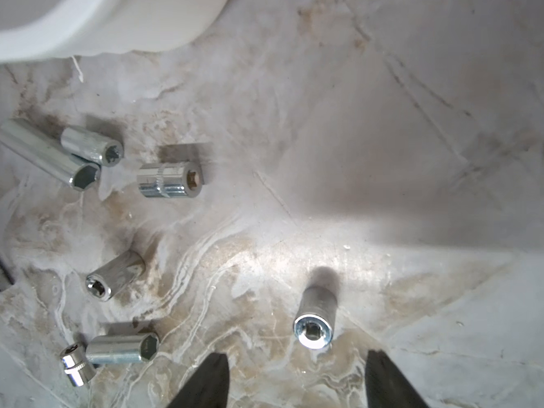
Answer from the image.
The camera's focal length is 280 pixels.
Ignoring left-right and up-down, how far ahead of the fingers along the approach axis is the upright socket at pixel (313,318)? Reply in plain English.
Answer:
The along-axis distance from the fingertips to the upright socket at pixel (313,318) works out to 3.1 centimeters.
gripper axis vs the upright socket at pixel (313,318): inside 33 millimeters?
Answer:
yes
